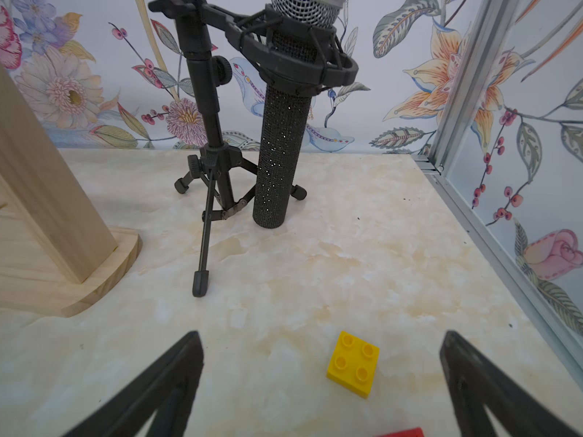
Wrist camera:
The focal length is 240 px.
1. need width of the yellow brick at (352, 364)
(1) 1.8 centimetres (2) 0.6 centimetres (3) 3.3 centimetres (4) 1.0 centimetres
(3)
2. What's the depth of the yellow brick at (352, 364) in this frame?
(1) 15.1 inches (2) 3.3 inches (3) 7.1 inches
(3)
